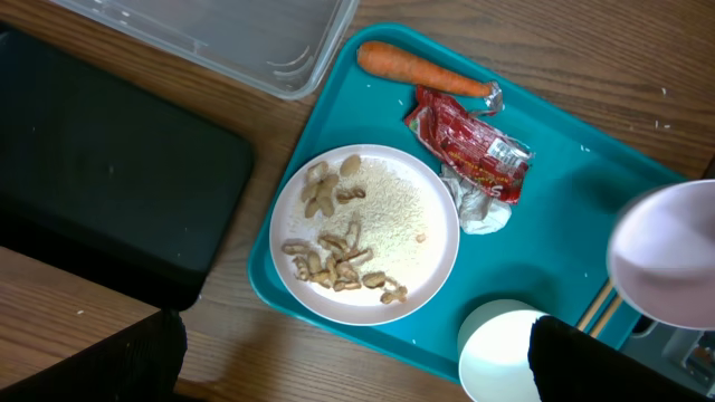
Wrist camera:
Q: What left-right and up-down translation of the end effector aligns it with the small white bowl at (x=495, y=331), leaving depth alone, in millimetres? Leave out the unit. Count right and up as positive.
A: (149, -227)
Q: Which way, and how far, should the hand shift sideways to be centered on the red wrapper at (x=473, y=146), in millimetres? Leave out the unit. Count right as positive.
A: 110
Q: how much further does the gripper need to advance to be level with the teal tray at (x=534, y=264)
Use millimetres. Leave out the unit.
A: 252
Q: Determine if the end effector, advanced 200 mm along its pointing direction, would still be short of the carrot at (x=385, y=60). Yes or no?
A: yes
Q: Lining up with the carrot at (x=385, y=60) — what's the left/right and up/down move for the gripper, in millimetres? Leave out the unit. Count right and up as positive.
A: (24, 43)
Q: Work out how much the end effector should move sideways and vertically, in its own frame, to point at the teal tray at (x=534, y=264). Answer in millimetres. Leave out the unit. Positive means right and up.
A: (191, -161)
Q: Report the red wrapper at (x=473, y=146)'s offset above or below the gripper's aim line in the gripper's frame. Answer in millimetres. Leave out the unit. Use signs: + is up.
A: -33
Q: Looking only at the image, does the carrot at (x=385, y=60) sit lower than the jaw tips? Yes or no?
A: no
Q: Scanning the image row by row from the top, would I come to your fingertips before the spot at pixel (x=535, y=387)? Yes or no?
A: yes
